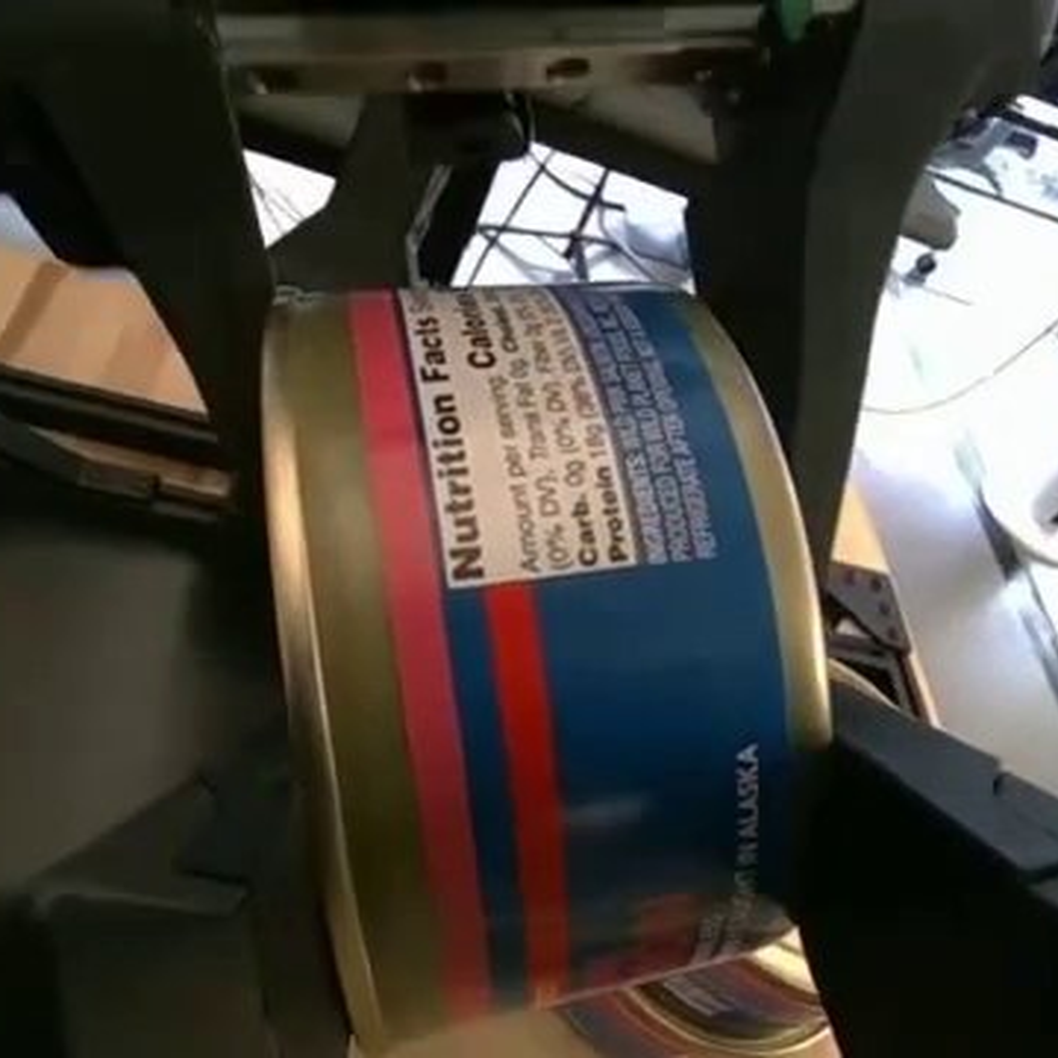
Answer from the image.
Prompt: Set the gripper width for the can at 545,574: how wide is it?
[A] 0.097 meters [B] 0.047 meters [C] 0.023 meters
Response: [B] 0.047 meters

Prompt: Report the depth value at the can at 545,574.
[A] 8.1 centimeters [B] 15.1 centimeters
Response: [A] 8.1 centimeters

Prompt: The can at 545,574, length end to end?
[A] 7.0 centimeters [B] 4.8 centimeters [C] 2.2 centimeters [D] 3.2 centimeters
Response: [A] 7.0 centimeters

